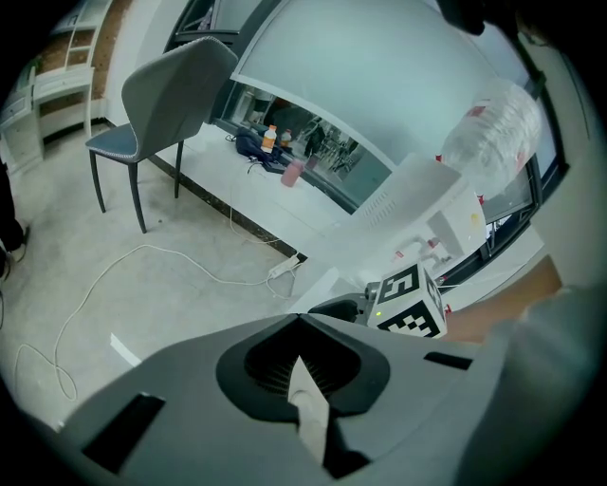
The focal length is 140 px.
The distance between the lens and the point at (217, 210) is 0.862 m.
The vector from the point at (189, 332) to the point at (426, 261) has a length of 0.903 m.
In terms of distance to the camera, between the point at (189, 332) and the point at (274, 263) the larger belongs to the point at (274, 263).
